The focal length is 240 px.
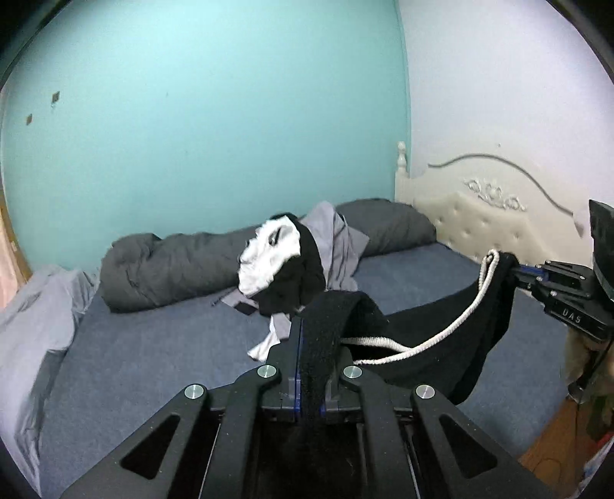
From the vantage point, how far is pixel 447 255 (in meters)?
1.121

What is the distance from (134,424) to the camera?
0.392 meters

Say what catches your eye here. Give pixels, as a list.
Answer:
- black shorts (430, 346)
- white drawstring (449, 331)

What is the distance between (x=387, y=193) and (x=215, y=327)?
1352 mm

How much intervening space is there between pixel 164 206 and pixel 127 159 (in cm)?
35.9

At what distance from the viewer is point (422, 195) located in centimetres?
132.6

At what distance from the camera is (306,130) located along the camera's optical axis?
117.8 centimetres

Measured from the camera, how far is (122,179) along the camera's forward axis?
3.018 feet

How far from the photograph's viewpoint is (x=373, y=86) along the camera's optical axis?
115.2 centimetres

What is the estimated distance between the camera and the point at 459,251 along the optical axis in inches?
44.74

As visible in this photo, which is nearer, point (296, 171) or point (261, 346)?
point (261, 346)

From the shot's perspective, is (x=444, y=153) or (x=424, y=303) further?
(x=444, y=153)

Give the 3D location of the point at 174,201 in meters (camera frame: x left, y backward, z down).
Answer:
(0.708, -1.091, -0.321)

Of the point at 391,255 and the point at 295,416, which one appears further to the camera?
the point at 391,255

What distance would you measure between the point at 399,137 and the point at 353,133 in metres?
0.369

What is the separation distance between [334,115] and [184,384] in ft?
4.763

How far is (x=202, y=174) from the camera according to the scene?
3.579 feet

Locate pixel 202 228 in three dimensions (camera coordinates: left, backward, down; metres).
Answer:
(0.575, -1.206, -0.186)
